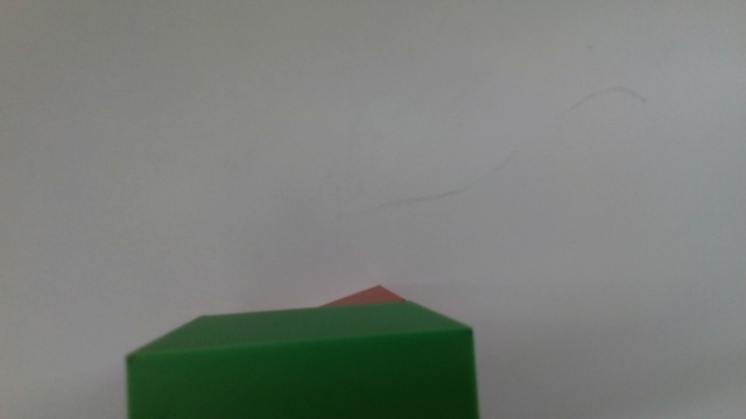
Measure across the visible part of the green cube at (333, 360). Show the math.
True size ≈ 6.5 cm
Opposite edges: (127, 360), (473, 360)
Size in the image = 473 - 127 = 346 px
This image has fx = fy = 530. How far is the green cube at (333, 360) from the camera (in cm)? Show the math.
Distance from the camera = focal length × true size / size in the image = 530 × 6.5 / 346 = 10.0 cm
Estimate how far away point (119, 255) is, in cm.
17.6
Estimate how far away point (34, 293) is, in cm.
17.7
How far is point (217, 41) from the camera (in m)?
0.18
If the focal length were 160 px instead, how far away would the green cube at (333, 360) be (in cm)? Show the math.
Distance from the camera = focal length × true size / size in the image = 160 × 6.5 / 346 = 3.0 cm
